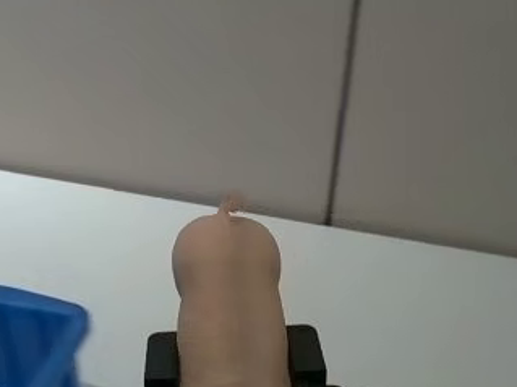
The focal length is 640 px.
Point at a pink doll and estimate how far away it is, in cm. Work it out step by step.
Position in the image: (229, 335)
Endpoints: (179, 344), (286, 336)
Apparent span = √((286 − 179)² + (344 − 336)²) = 107 px
Actual span ≈ 2.7 cm
Distance = focal length × actual span / apparent span = 640 × 2.7 / 107 = 16.1 cm
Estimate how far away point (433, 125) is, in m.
0.486
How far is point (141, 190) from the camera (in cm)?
59.5
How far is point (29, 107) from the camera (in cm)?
58.8
